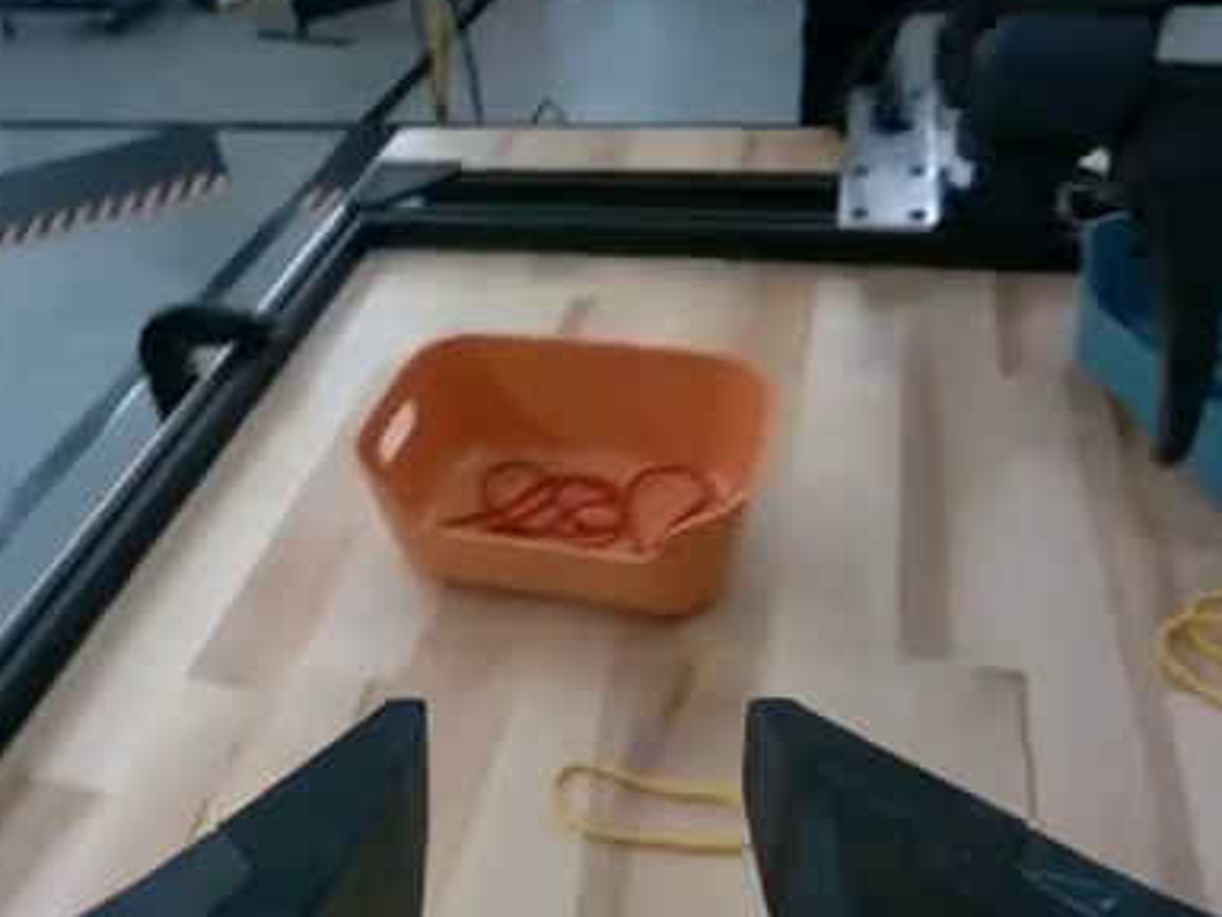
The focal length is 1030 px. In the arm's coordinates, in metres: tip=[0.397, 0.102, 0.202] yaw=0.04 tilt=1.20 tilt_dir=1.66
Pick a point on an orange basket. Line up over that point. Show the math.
Orange basket: pixel (577, 472)
Going straight down, the gripper lands: below the picture
Offset right in the picture: about 0.003 m
Offset up in the picture: about 0.300 m
Picture right, in the arm's axes = (cos(yaw), sin(yaw)) = (cos(0.04), sin(0.04)) = (0.999, 0.040)
Picture up, in the arm's axes = (-sin(yaw), cos(yaw)) = (-0.040, 0.999)
Move = offset right * picture right + offset up * picture up = 0.003 * (0.999, 0.040) + 0.300 * (-0.040, 0.999) = (-0.009, 0.300) m
New position = tip + move = (0.397, 0.102) + (-0.009, 0.300) = (0.388, 0.402) m
Length of the move = sqrt((-0.009)^2 + 0.300^2) = 0.300 m
Already lined up (within 0.02 m)? 0.300 >= 0.02, so no
